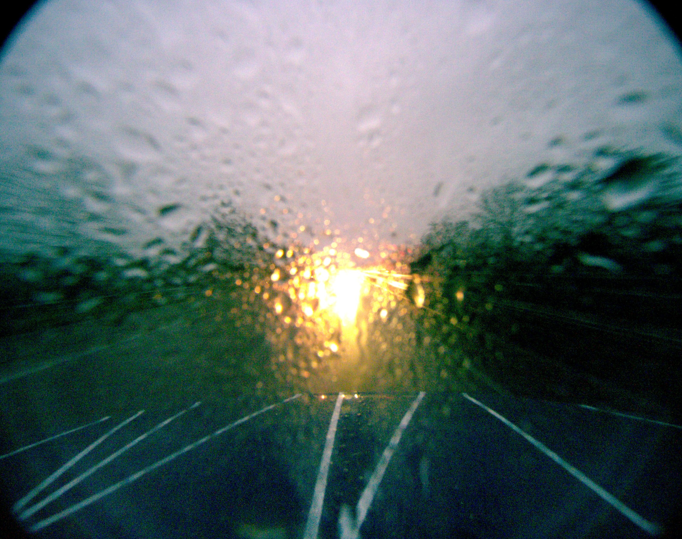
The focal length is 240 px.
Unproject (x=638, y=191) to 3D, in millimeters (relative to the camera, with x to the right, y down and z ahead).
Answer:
(23391, -6364, 18901)

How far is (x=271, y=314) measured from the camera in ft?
30.7

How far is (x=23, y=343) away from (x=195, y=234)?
99.3ft

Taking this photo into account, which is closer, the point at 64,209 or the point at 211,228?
the point at 64,209

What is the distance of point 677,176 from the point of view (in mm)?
16725

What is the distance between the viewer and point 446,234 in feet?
150

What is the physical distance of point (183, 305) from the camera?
13115mm

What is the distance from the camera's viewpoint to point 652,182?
1642 cm

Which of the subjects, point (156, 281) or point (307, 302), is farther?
point (156, 281)

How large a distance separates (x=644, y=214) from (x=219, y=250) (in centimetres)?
4259

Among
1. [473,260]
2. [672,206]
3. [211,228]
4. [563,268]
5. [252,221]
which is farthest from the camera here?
[473,260]

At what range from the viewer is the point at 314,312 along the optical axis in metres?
9.68

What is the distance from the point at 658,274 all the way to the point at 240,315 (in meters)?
24.6

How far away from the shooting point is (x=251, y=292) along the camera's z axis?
66.4ft

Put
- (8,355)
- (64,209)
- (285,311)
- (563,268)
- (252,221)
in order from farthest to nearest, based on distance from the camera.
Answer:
(252,221), (563,268), (64,209), (285,311), (8,355)

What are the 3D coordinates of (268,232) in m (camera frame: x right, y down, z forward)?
(-10.87, -5.85, 35.43)

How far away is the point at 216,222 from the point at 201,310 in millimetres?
24795

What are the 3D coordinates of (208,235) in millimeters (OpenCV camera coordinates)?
(-16771, -4554, 29966)

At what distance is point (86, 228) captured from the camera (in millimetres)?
12650

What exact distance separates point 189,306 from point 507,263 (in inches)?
1303

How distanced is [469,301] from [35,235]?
20564mm

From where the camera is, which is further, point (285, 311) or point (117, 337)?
point (285, 311)

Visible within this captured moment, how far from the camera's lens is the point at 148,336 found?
21.5ft
